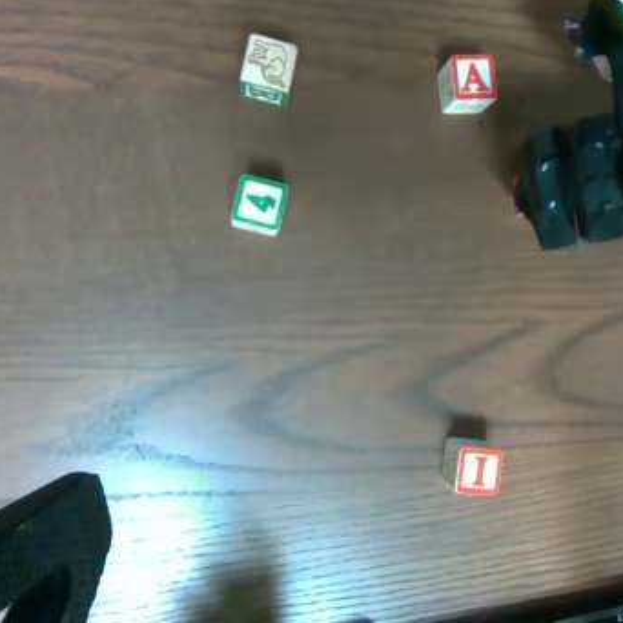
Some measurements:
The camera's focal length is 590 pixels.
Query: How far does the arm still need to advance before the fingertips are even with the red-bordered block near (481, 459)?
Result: 229 mm ahead.
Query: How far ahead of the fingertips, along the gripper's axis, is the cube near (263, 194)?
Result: 278 mm ahead.
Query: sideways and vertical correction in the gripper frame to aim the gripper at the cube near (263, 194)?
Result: The in-plane displacement from the gripper axis to the cube near (263, 194) amounts to 67 mm to the left and 30 mm down.
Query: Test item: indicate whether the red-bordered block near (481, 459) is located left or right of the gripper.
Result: Confirmed: right.
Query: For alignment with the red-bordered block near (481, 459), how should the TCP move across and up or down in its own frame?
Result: You'd move 70 mm to the right and 193 mm down.
